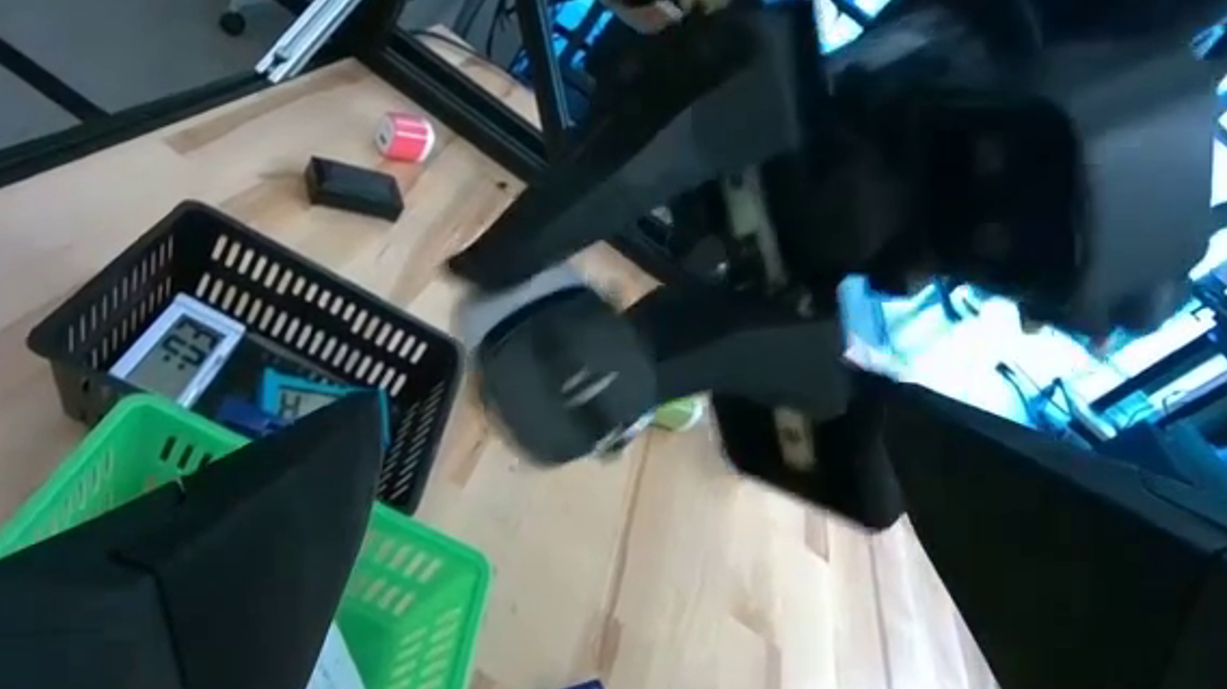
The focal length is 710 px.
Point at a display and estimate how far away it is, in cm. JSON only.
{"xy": [171, 361], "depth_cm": 31.5}
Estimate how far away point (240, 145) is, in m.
0.462
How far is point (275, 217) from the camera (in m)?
0.436
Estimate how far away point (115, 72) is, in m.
1.680
